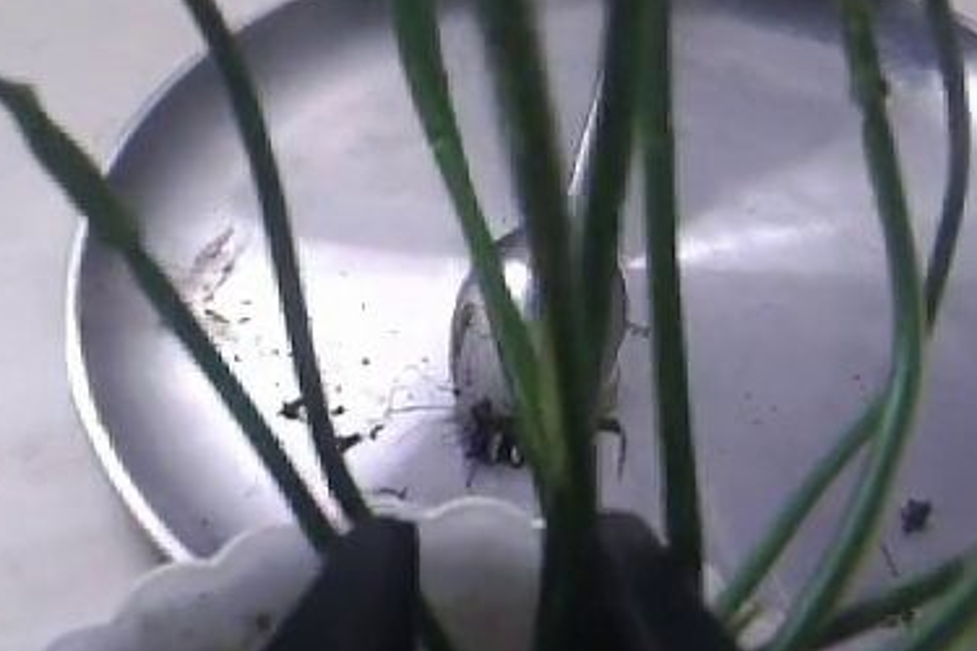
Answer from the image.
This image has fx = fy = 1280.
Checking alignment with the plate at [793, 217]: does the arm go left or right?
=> right
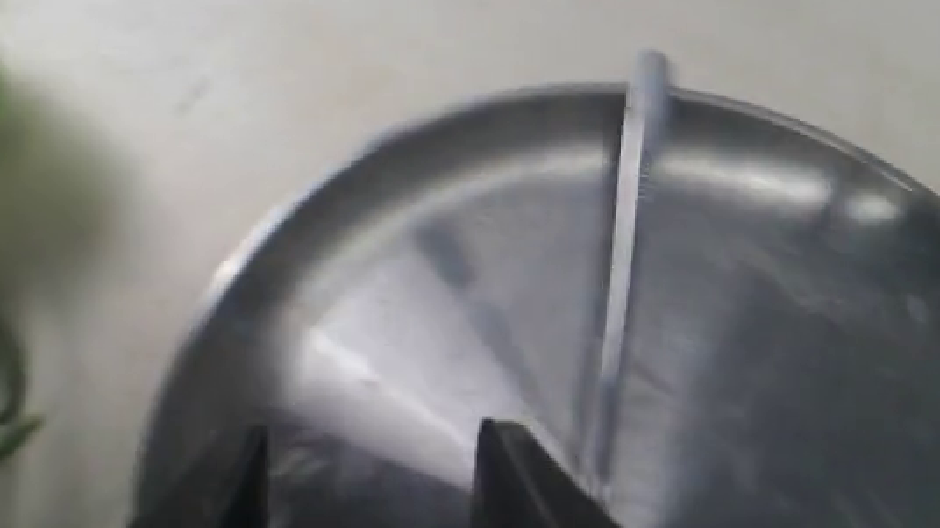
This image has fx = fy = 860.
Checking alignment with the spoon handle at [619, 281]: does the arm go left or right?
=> right
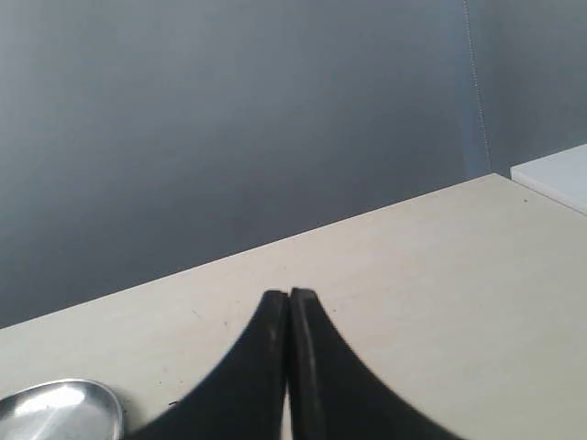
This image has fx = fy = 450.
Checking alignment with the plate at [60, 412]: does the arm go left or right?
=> left
